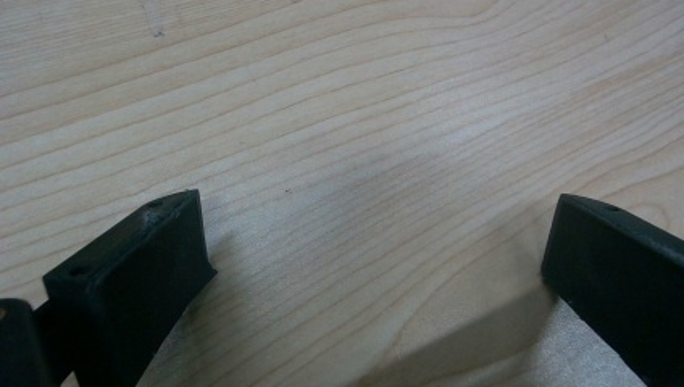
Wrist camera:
<question>Would you say the point at (x=270, y=184) lies more than 5 centimetres from where the camera is?
Options: Yes | No</question>
<answer>Yes</answer>
<question>distance camera the point at (x=271, y=89)
Options: 6 centimetres | 12 centimetres | 25 centimetres</question>
<answer>12 centimetres</answer>
<question>the camera and the point at (x=276, y=128) more than 5 centimetres apart?
Options: No | Yes</question>
<answer>Yes</answer>
